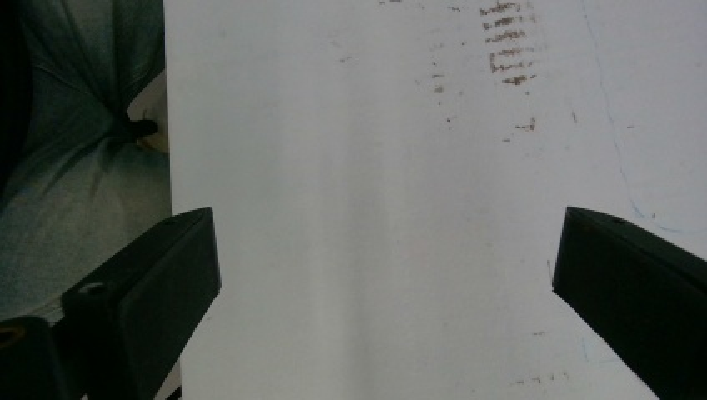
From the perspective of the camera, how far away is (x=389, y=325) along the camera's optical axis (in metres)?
0.23

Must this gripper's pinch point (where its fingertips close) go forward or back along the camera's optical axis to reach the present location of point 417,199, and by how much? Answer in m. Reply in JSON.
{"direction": "forward", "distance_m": 0.126}

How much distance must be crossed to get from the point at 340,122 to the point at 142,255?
0.614ft

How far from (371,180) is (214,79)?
12.8cm

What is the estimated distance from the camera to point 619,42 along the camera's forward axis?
25.7 cm

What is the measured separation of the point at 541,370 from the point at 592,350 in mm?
36

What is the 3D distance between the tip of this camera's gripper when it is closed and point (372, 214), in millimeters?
124

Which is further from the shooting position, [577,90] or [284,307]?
[577,90]

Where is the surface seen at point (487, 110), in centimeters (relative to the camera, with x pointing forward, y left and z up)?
(24.8, -9.2, 6.1)

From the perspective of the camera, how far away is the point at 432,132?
0.804 feet

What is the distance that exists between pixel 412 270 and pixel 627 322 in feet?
0.52

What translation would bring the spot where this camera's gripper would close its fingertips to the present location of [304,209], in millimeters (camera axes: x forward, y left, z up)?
(124, 40, 0)

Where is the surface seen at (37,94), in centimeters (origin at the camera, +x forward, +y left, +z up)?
(34.3, 30.0, 10.0)

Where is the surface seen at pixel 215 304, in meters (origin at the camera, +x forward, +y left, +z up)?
(0.226, 0.086, -0.066)

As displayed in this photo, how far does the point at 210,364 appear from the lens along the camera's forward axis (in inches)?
8.70

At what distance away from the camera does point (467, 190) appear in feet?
0.79

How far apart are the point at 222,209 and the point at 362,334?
0.12m

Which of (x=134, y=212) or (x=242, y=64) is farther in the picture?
(x=134, y=212)

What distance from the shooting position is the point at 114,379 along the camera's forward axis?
0.06 metres

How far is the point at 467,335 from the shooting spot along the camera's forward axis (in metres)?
0.23

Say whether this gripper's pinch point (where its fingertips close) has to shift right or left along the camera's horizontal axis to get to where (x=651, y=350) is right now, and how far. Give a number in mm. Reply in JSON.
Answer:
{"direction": "right", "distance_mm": 49}

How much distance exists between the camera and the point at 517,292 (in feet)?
0.76

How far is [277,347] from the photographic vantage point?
0.733 ft

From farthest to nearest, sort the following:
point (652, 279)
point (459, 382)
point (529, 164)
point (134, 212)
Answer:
point (134, 212), point (529, 164), point (459, 382), point (652, 279)

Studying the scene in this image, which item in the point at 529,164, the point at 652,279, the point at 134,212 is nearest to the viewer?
the point at 652,279

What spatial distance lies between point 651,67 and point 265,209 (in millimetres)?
287

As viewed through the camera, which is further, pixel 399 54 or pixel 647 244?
pixel 399 54
